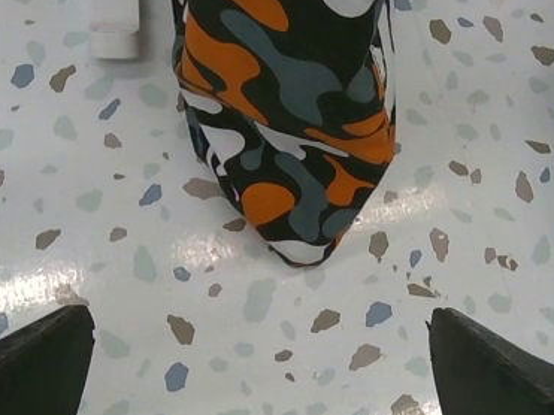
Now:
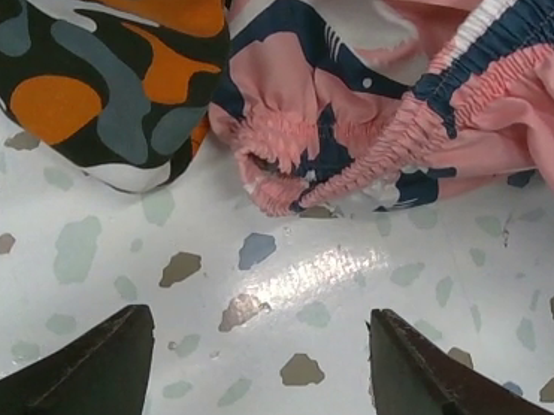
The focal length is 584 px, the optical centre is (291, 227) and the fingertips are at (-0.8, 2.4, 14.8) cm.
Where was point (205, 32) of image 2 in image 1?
[375, 160]
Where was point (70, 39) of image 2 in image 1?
[285, 163]
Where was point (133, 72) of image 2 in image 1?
[320, 184]
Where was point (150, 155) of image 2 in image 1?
[319, 237]
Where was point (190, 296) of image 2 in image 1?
[330, 341]
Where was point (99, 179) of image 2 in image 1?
[279, 253]
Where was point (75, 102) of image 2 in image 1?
[278, 199]
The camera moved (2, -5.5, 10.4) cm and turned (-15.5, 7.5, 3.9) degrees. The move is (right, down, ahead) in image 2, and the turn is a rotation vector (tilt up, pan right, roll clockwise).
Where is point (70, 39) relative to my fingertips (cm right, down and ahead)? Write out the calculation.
In image 1: (285, 163)
Lens distortion: small
Corrected for the turn = (285, 163) rotated by (15.5, -7.5, -3.9) degrees = (194, -4)
Shift in x = 194 − 70 = 124 px
Pixels from centre = 194 − 291 = -97 px
Depth = (focal length × move right − pixels from centre × move ahead) ÷ shift = (584 × 2 − (-97) × 10.4) ÷ 124 = (1168 − (-1008.8)) ÷ 124 = 2176.8 ÷ 124 = 17.6 cm
Right of the camera = (x − centre x) × depth ÷ focal length = (70 − 291) × 17.6 ÷ 584 = -6.7 cm
Down from the camera = (y − centre y) × depth ÷ focal length = (39 − 227) × 17.6 ÷ 584 = -5.7 cm
From the fingertips = (right, down, depth) − fingertips = (-6.7, -5.7, 17.6) − (-0.8, 2.4, 14.8) = (-5.9, -8.1, 2.8) cm
Would the fingertips close on that exact spot? no
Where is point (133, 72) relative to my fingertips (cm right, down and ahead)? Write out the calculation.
In image 1: (320, 184)
Lens distortion: small
Corrected for the turn = (320, 184) rotated by (15.5, -7.5, -3.9) degrees = (234, 18)
Shift in x = 234 − 133 = 101 px
Pixels from centre = 234 − 291 = -57 px
Depth = (focal length × move right − pixels from centre × move ahead) ÷ shift = (584 × 2 − (-57) × 10.4) ÷ 101 = (1168 − (-592.8)) ÷ 101 = 1760.8 ÷ 101 = 17.4 cm
Right of the camera = (x − centre x) × depth ÷ focal length = (133 − 291) × 17.4 ÷ 584 = -4.7 cm
Down from the camera = (y − centre y) × depth ÷ focal length = (72 − 227) × 17.4 ÷ 584 = -4.6 cm
From the fingertips = (right, down, depth) − fingertips = (-4.7, -4.6, 17.4) − (-0.8, 2.4, 14.8) = (-3.9, -7.0, 2.6) cm
Would the fingertips close on that exact spot? no
